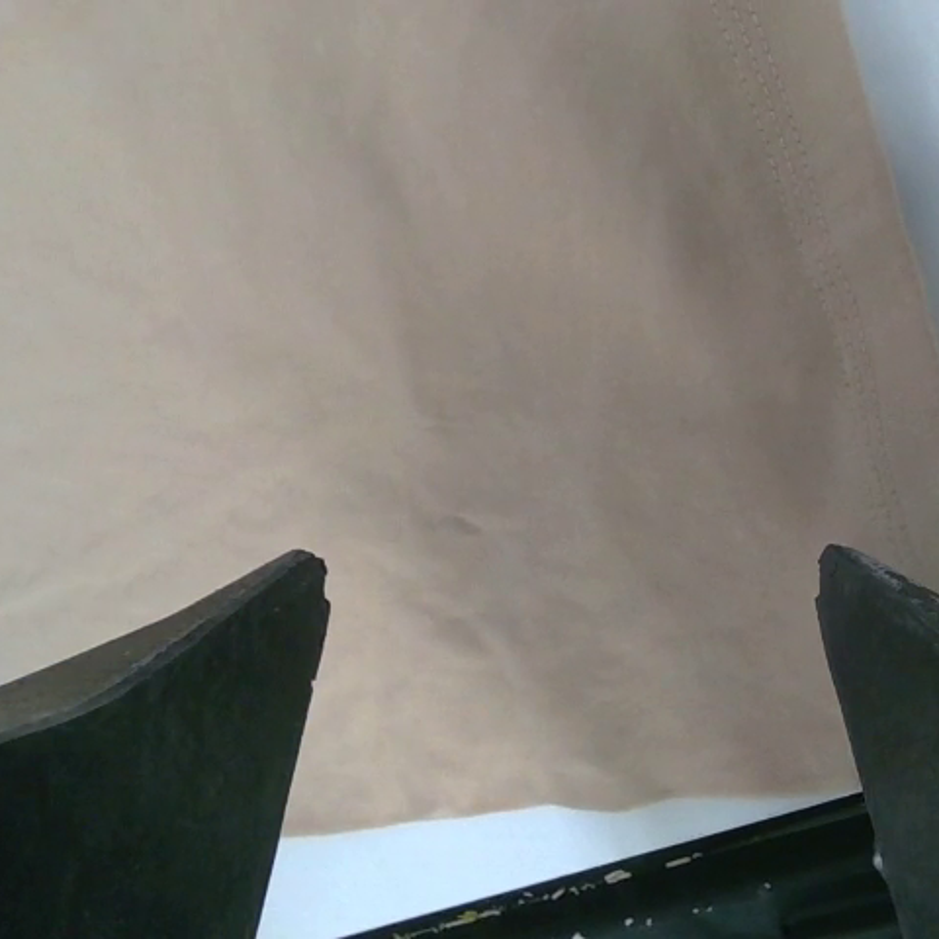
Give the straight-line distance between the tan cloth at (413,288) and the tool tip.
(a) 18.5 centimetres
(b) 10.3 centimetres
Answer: (b) 10.3 centimetres
